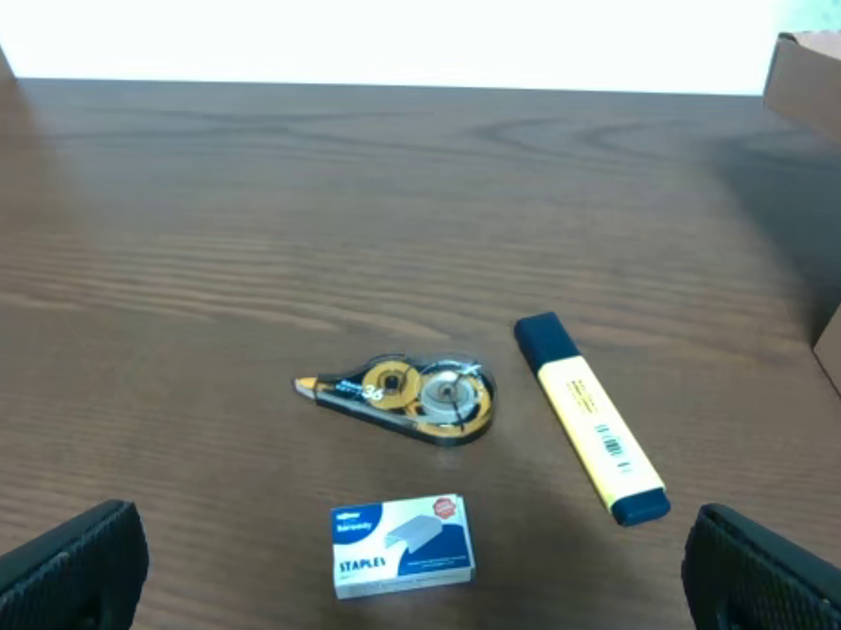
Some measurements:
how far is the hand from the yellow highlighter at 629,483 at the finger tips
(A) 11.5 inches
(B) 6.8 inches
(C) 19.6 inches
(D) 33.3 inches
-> (B) 6.8 inches
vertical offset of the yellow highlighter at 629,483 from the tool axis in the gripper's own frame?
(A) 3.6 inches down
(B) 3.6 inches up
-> (A) 3.6 inches down
